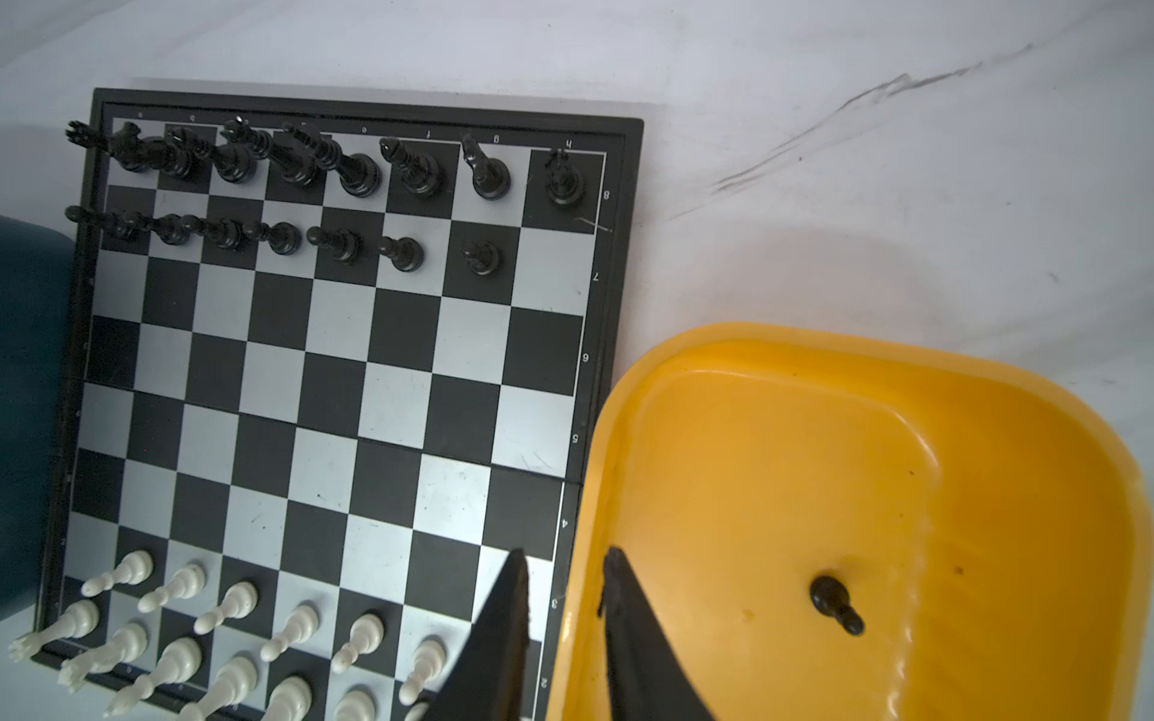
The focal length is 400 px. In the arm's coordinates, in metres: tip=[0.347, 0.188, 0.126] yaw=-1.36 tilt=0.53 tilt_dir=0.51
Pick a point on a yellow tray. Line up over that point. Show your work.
Yellow tray: pixel (780, 437)
Where the gripper would land: (581, 500)
Error right in the image ≈ 0.086 m
Error up in the image ≈ 0.011 m
Image right, in the arm's axes = (cos(yaw), sin(yaw)) = (cos(-1.36), sin(-1.36)) = (0.209, -0.978)
Image up, in the arm's axes = (-sin(yaw), cos(yaw)) = (0.978, 0.209)
Move = error right · image right + error up · image up = 0.086 · (0.209, -0.978) + 0.011 · (0.978, 0.209) = (0.029, -0.082) m
New position = tip + move = (0.347, 0.188) + (0.029, -0.082) = (0.376, 0.106) m
Length of the move = √(0.029² + (-0.082)²) = 0.087 m
Already lined up (within 0.02 m)? 0.087 ≥ 0.02, so no
